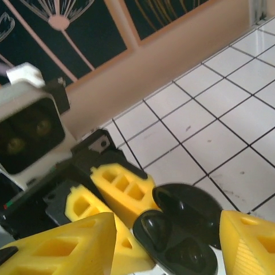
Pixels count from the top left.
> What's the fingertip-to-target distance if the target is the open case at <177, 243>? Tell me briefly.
About 25mm.
